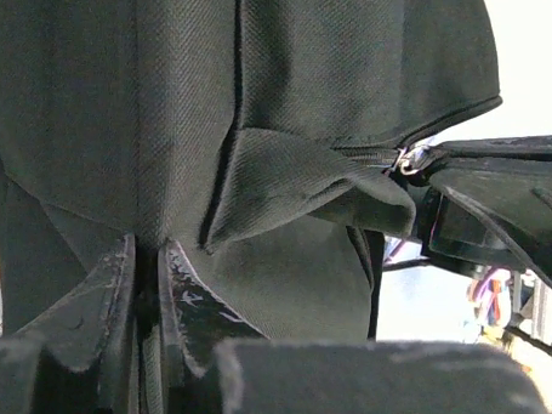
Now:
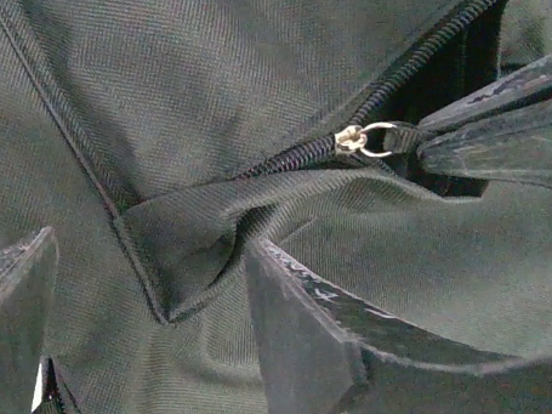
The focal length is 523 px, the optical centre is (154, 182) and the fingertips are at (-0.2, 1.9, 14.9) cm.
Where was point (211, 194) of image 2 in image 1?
[316, 152]
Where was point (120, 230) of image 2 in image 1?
[237, 142]
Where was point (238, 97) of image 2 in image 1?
[367, 94]
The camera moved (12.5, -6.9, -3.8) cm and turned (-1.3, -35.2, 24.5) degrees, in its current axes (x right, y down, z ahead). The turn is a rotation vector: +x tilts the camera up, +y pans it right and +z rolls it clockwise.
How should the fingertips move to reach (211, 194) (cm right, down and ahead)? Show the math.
Same point in image 1: (316, 152)
Lens distortion: small
With the camera's turn undone = (316, 152) rotated by (1.3, 35.2, -24.5) degrees = (763, -72)
Parallax in x = 763 - 211 = 552 px
Pixels from centre = 763 - 154 = 609 px
Depth = (focal length × move right - pixels from centre × move ahead) / parallax = (523 × 12.5 - 609 × (-3.8)) / 552 = (6537.5 - (-2314.2)) / 552 = 8851.7 / 552 = 16.0 cm
Right of the camera = (x - centre x) × depth / focal length = (211 - 154) × 16.0 / 523 = 1.7 cm
Down from the camera = (y - centre y) × depth / focal length = (194 - 182) × 16.0 / 523 = 0.4 cm
Offset = (right, down, depth) - fingertips = (1.7, 0.4, 16.0) - (-0.2, 1.9, 14.9) = (1.9, -1.5, 1.1) cm
If I closed now, would that point be between the fingertips? no
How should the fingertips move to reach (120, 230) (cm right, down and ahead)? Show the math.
Same point in image 1: (237, 142)
Lens distortion: small
With the camera's turn undone = (237, 142) rotated by (1.3, 35.2, -24.5) degrees = (607, -14)
Parallax in x = 607 - 120 = 487 px
Pixels from centre = 607 - 154 = 453 px
Depth = (focal length × move right - pixels from centre × move ahead) / parallax = (523 × 12.5 - 453 × (-3.8)) / 487 = (6537.5 - (-1721.4)) / 487 = 8258.9 / 487 = 17.0 cm
Right of the camera = (x - centre x) × depth / focal length = (120 - 154) × 17.0 / 523 = -1.1 cm
Down from the camera = (y - centre y) × depth / focal length = (230 - 182) × 17.0 / 523 = 1.6 cm
Offset = (right, down, depth) - fingertips = (-1.1, 1.6, 17.0) - (-0.2, 1.9, 14.9) = (-0.9, -0.3, 2.1) cm
If I closed now, would that point be between the fingertips? no
